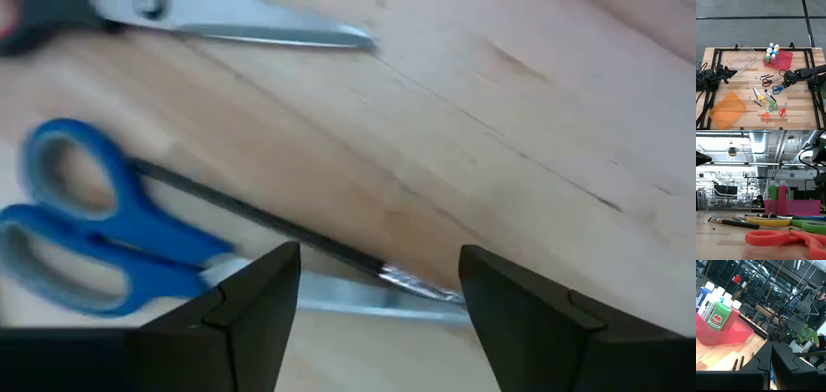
1. Check whether the end effector's approach axis comes within 5 centimetres of the blue scissors at (76,235).
Nope.
2. What is the thin black brush at (272,223)'s position relative to the fingertips, in the tool frame, in centimeters? Say it as you would aloud.
Four centimetres to the left / zero centimetres up / two centimetres forward.
3. Robot, how far forward along the gripper's pointing direction is the blue scissors at (76,235) from your fingertips, in centimeters? Say it as you would aloud.
Three centimetres.
